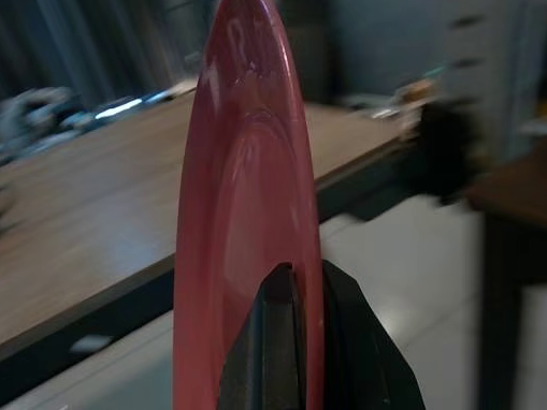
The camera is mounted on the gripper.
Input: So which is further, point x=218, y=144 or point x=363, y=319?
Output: point x=218, y=144
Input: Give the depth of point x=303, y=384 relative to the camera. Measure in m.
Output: 0.069 meters
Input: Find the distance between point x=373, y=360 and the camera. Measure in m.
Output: 0.071 meters
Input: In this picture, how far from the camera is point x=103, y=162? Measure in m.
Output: 0.831 meters
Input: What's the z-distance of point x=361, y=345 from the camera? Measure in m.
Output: 0.073 meters
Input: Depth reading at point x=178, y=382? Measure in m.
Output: 0.202 meters
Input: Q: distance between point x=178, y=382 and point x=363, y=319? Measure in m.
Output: 0.151 meters
